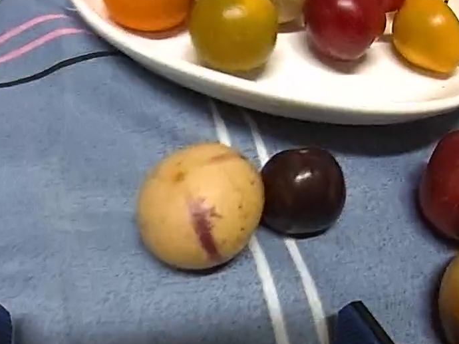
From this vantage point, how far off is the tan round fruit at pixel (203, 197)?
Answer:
11.3 cm.
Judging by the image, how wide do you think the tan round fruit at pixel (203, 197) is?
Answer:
3.9 cm.
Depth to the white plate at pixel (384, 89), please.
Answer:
17.2 cm.
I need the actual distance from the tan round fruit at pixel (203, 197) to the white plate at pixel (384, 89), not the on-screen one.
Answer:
12.0 cm.
